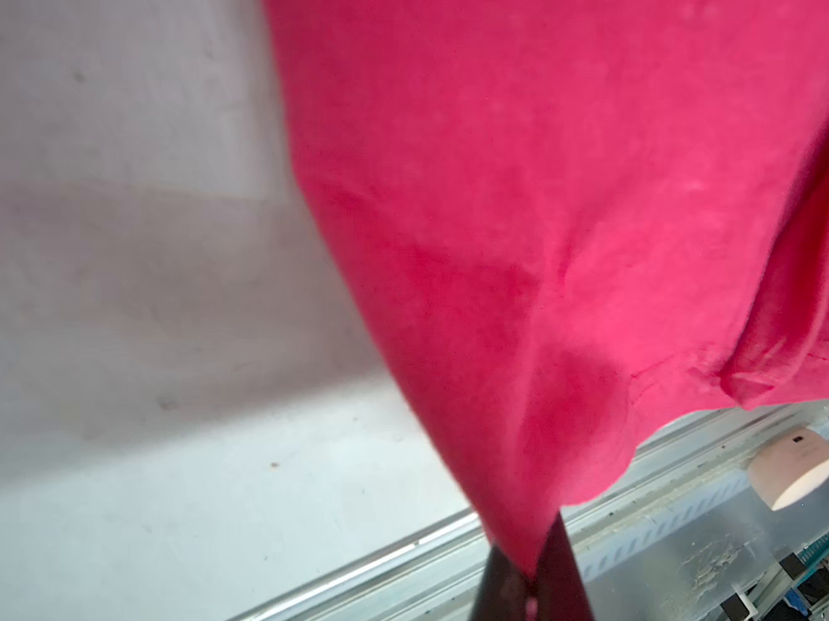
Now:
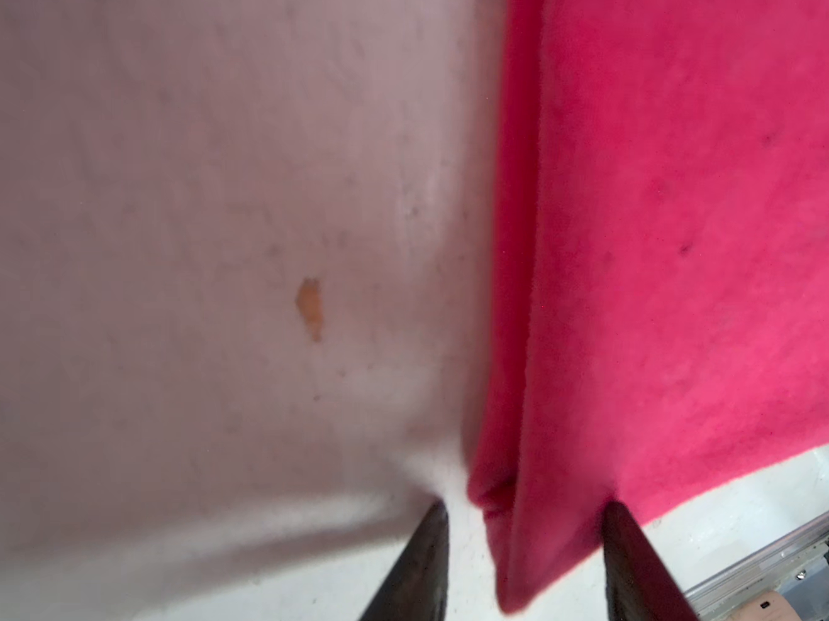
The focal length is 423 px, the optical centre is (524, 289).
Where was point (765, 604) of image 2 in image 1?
[798, 438]
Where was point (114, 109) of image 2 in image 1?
out of view
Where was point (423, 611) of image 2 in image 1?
on the gripper
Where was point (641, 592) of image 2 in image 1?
on the gripper
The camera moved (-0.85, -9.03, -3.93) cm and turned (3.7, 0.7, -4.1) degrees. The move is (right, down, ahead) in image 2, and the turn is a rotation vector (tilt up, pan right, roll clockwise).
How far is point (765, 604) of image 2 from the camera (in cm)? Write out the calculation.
In image 1: (798, 438)
Lens distortion: small, but non-square pixels can throw off triangulation
Depth ≈ 29.9 cm
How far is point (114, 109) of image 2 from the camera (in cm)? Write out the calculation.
In image 1: out of view, so can't triangulate
Depth ≈ 3.9 cm
